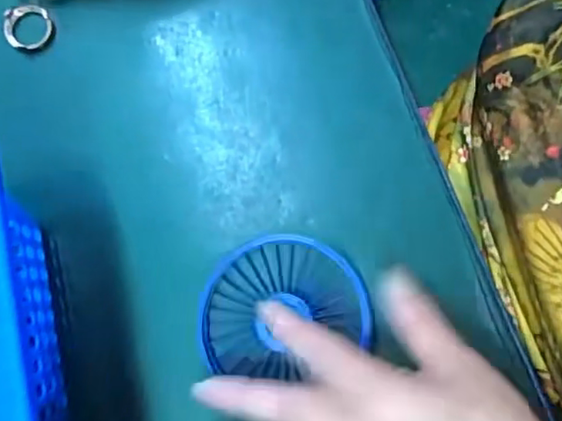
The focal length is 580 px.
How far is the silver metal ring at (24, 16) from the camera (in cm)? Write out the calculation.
Endpoints: (2, 28), (55, 28)
Actual size ≈ 3.1 cm
Size in the image = 55 - 2 = 53 px
Distance from the camera = focal length * actual size / size in the image = 580 * 3.1 / 53 = 33.9 cm
